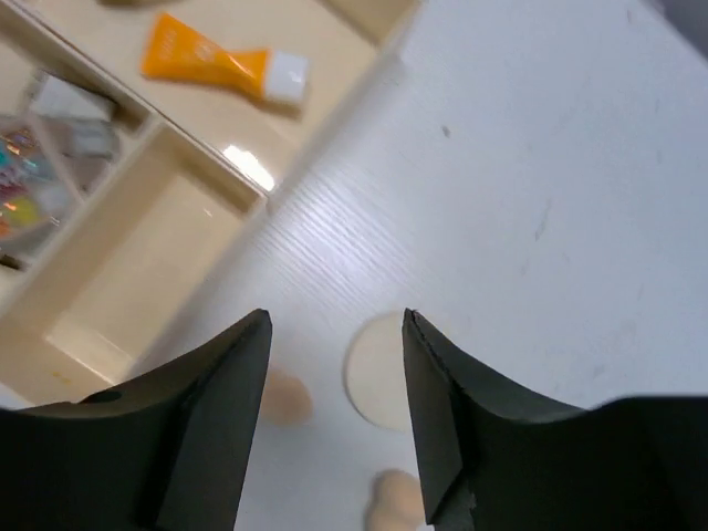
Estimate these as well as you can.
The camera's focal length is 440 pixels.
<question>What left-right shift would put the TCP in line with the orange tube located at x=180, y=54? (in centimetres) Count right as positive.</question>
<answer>-11.3</answer>
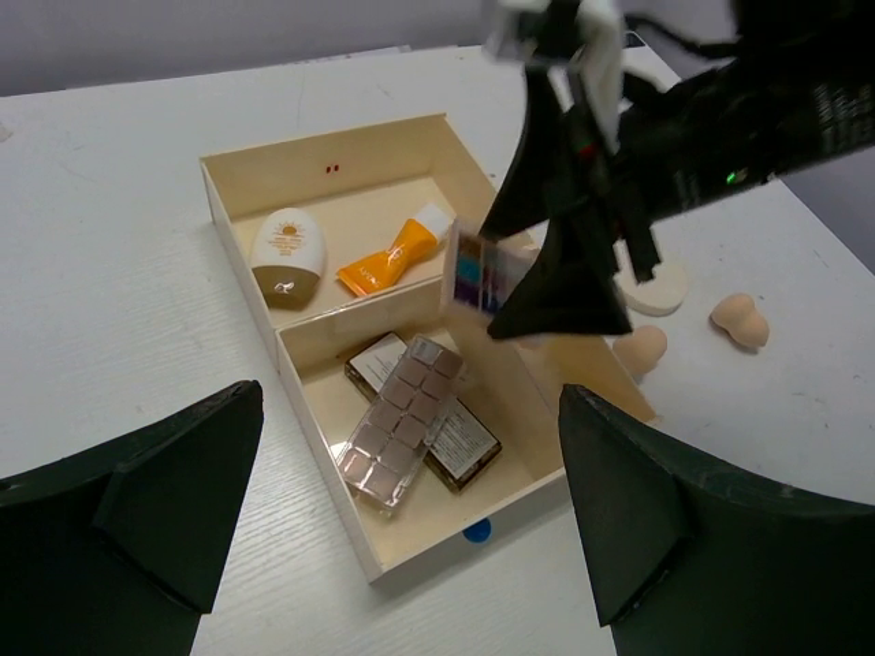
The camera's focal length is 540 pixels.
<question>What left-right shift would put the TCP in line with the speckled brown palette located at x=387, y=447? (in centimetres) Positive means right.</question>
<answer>-2.3</answer>
